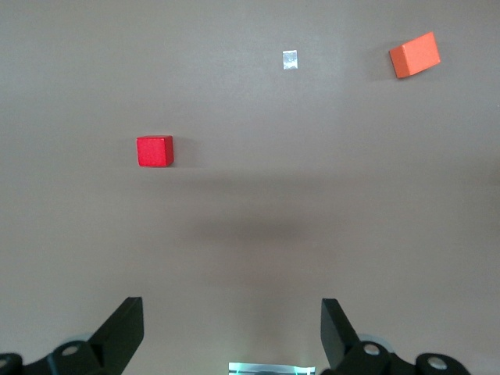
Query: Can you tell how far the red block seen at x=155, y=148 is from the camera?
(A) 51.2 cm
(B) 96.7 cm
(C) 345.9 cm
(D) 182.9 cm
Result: A
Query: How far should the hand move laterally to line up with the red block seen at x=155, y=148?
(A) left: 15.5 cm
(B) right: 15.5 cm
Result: A
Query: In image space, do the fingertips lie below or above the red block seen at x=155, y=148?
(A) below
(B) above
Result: A
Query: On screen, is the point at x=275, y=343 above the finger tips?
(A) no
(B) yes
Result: A
